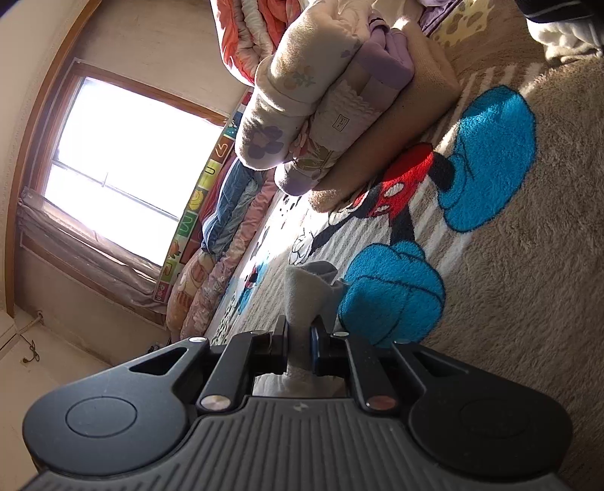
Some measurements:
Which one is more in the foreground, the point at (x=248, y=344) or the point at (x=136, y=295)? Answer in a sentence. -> That would be the point at (x=248, y=344).
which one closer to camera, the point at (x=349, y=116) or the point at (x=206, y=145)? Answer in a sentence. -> The closer one is the point at (x=349, y=116).
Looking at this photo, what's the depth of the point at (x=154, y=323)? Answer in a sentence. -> It's about 1.91 meters away.
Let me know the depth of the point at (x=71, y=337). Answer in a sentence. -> Its depth is about 1.84 meters.
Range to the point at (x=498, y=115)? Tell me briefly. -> Close to 0.13 meters.
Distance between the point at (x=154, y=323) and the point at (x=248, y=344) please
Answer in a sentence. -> It's about 2.18 meters.
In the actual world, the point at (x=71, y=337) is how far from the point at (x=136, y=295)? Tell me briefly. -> Straight line: 1.04 meters.
